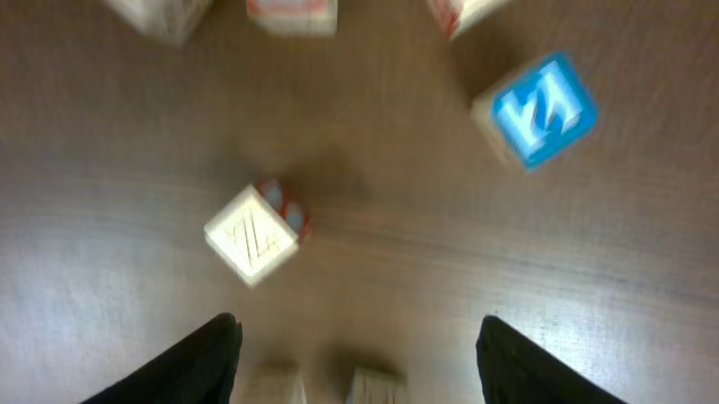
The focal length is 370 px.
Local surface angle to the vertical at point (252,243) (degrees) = 88
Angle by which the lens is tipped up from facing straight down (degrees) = 14
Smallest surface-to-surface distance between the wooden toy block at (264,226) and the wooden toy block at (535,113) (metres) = 0.09
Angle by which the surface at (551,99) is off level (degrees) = 1
